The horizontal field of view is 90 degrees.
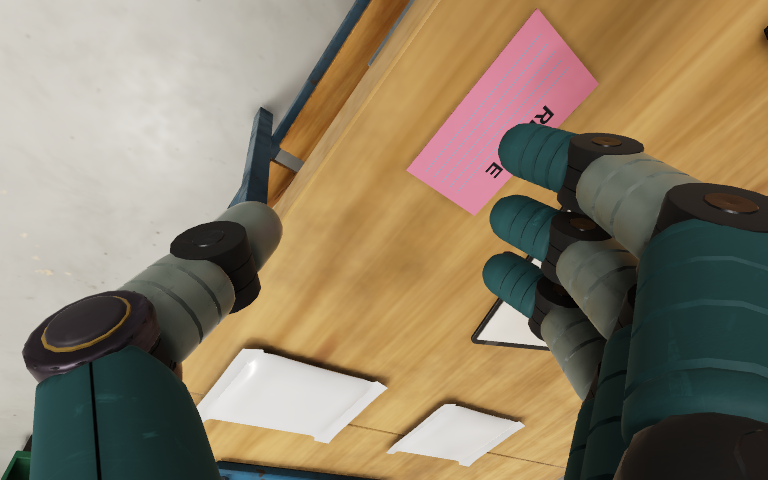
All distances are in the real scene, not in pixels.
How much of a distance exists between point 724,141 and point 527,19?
0.230 m

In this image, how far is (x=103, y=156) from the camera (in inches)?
42.40

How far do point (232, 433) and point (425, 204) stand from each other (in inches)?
13.48

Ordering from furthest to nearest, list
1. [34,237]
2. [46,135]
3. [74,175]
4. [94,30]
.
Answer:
[34,237] → [74,175] → [46,135] → [94,30]

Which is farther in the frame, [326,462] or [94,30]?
[94,30]

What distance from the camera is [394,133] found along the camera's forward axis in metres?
0.262

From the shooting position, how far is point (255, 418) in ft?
1.347

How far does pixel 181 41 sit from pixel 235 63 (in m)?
0.130

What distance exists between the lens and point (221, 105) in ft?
3.488

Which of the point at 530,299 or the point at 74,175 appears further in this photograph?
the point at 74,175

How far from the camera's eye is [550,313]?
18.0 cm

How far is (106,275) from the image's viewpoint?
1298 mm

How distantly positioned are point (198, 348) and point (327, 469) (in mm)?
298

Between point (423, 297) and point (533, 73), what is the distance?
20.8 centimetres

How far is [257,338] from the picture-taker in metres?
0.350

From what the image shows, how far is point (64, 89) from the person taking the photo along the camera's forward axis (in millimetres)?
966

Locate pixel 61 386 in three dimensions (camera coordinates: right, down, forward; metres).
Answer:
(-0.084, 0.038, 0.100)

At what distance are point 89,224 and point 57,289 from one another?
307mm

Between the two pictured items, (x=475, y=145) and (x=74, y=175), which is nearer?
(x=475, y=145)

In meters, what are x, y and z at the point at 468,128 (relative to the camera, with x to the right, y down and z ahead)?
(0.059, -0.078, 0.269)

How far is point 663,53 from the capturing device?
0.269 m

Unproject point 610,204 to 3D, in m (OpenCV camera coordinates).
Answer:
(0.075, -0.012, 0.127)

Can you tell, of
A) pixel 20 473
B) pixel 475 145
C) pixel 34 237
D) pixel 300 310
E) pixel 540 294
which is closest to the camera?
pixel 540 294
